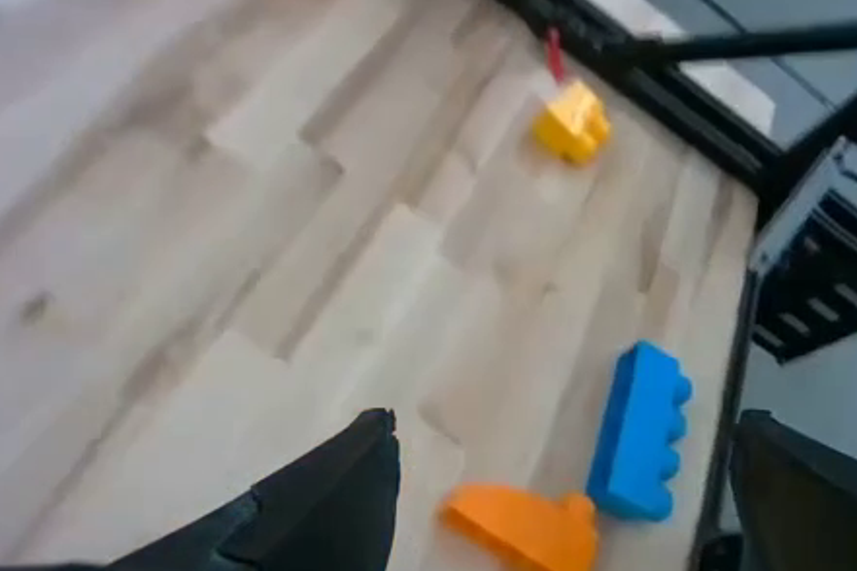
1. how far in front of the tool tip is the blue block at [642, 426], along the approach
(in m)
0.309
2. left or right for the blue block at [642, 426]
right
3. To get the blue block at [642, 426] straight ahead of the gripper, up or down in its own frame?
down
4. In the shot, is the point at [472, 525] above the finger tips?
No.
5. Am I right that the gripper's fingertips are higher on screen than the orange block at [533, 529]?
Yes.
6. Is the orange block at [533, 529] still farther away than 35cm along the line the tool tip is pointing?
No.
